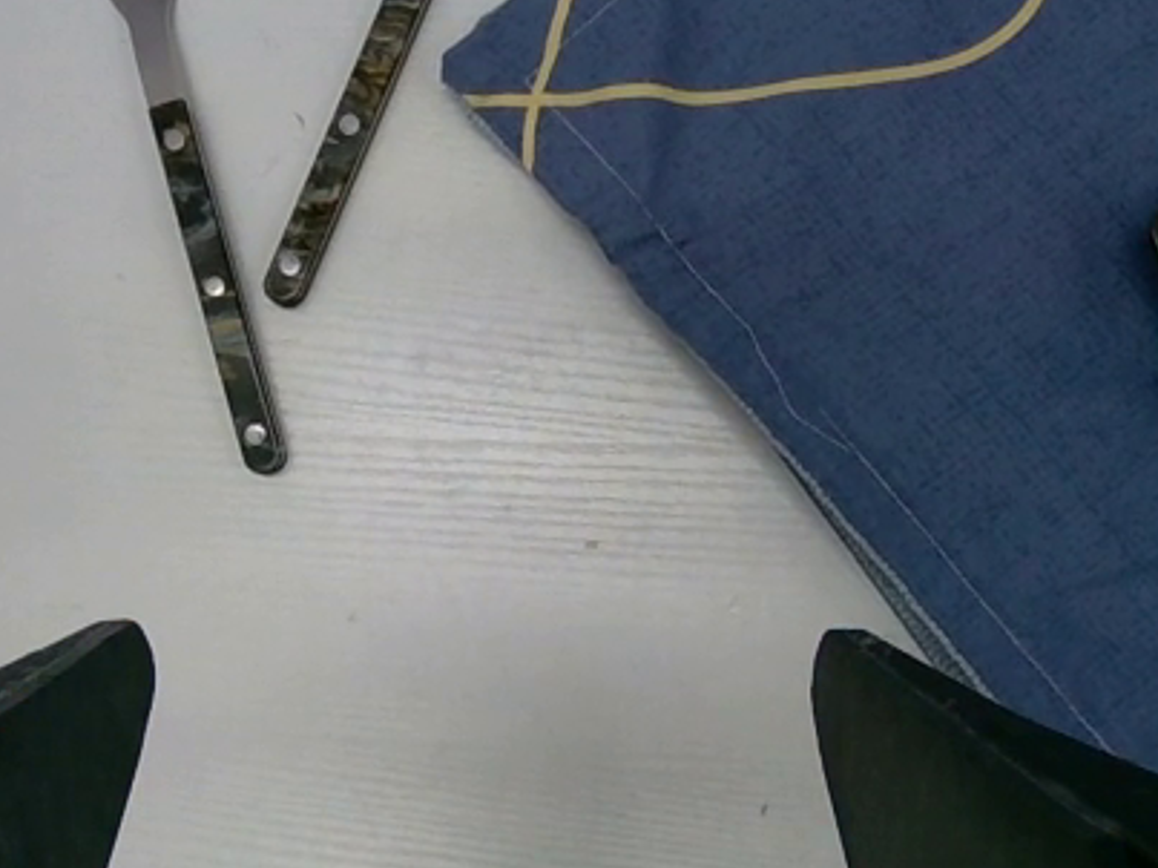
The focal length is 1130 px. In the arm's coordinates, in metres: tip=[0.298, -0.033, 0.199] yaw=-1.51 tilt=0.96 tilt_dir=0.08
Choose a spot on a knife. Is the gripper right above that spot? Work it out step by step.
Knife: at (369, 73)
Spot straight below the gripper: (522, 627)
Gap right in the image ≈ -0.047 m
Gap up in the image ≈ 0.165 m
Image right, in the arm's axes = (cos(yaw), sin(yaw)) = (cos(-1.51), sin(-1.51)) = (0.061, -0.998)
Image up, in the arm's axes = (-sin(yaw), cos(yaw)) = (0.998, 0.061)
Move = gap right × image right + gap up × image up = -0.047 × (0.061, -0.998) + 0.165 × (0.998, 0.061) = (0.162, 0.057) m
Target = tip + move = (0.298, -0.033) + (0.162, 0.057) = (0.460, 0.024) m
Length of the move = √(0.162² + 0.057²) = 0.172 m
Lined up (within 0.02 m)? 0.172 ≥ 0.02, so no
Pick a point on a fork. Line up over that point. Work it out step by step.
Fork: at (191, 188)
Spot straight below the gripper: (522, 627)
Gap right in the image ≈ -0.099 m
Gap up in the image ≈ 0.129 m
Image right, in the arm's axes = (cos(yaw), sin(yaw)) = (cos(-1.51), sin(-1.51)) = (0.061, -0.998)
Image up, in the arm's axes = (-sin(yaw), cos(yaw)) = (0.998, 0.061)
Move = gap right × image right + gap up × image up = -0.099 × (0.061, -0.998) + 0.129 × (0.998, 0.061) = (0.123, 0.107) m
Target = tip + move = (0.298, -0.033) + (0.123, 0.107) = (0.421, 0.074) m
Length of the move = √(0.123² + 0.107²) = 0.163 m
Already lined up (within 0.02 m)? 0.163 ≥ 0.02, so no
